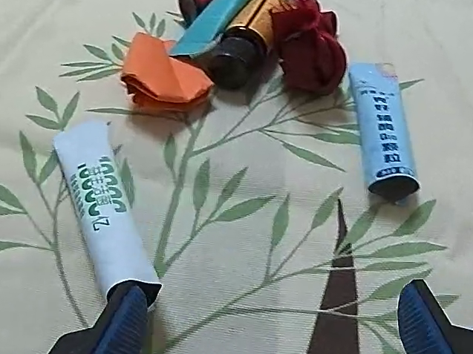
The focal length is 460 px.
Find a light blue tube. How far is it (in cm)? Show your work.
Position in the image: (382, 133)
Endpoints: (359, 135), (407, 126)
Apparent span = √((407 − 359)² + (135 − 126)²) = 49 px
True span ≈ 1.9 cm
Depth = focal length × true span ÷ apparent span = 460 × 1.9 ÷ 49 = 17.8 cm
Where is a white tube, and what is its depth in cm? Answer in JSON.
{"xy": [106, 208], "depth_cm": 14.4}
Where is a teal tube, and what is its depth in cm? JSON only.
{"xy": [232, 7], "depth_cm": 20.7}
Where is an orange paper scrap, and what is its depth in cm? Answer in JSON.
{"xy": [162, 78], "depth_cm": 18.2}
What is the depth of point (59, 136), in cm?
17.3
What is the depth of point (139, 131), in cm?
18.0
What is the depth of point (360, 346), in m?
0.12
